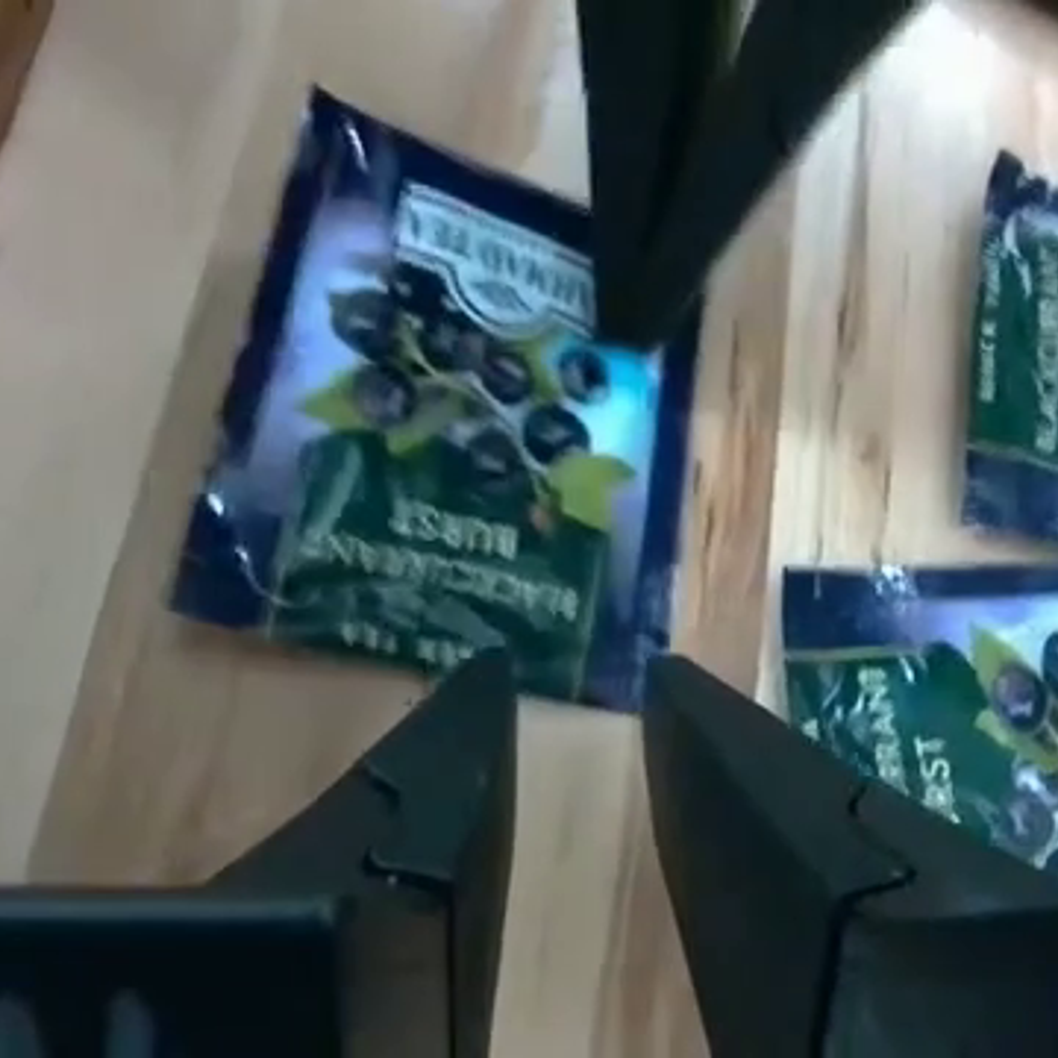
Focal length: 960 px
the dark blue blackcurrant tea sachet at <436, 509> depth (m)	0.130
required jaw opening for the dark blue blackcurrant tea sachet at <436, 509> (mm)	65
